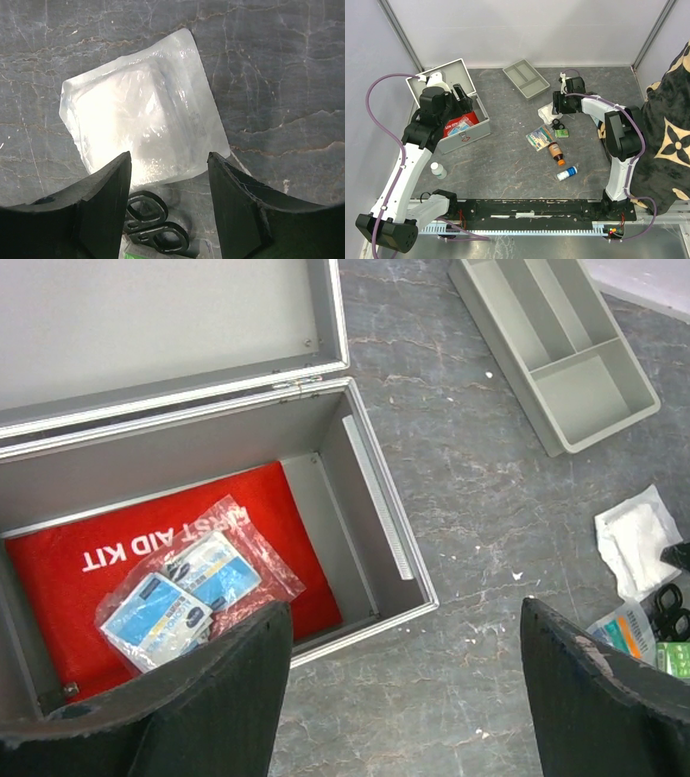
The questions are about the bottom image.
Horizontal alignment with the flat red pouch at column 42, row 603 requires moving which way, left or right?

left

Along the tool's pointing axis, how far past the tip is the flat red pouch at column 42, row 603 in inches?

approximately 4.0 inches

